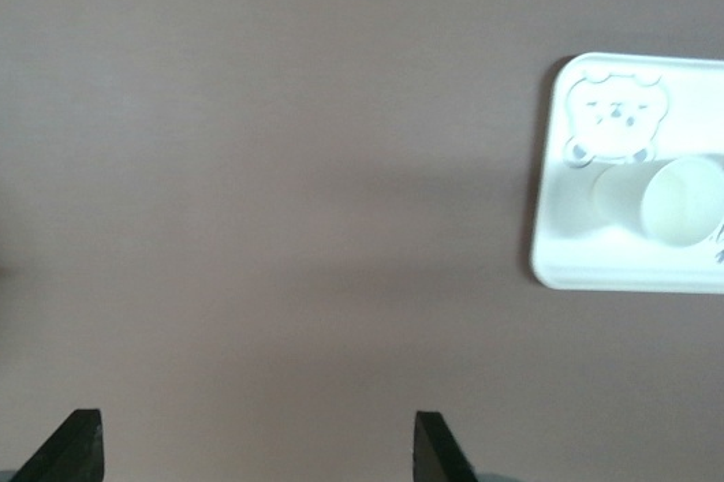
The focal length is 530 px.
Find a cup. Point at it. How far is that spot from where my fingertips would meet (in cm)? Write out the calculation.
Where the fingertips would meet: at (257, 439), depth: about 16.4 cm
Cup: at (667, 202), depth: about 44.3 cm
Forward = object depth - fingertip depth = 44.3 - 16.4 = 27.9 cm
Right of the fingertips: about 32.8 cm
Down from the fingertips: about -9.3 cm
Distance = sqrt(forward^2 + right^2 + down^2) = sqrt(27.9^2 + 32.8^2 + (-9.3)^2) = 44.1 cm
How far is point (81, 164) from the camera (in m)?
0.475
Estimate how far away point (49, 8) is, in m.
0.449
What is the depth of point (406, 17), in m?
0.471
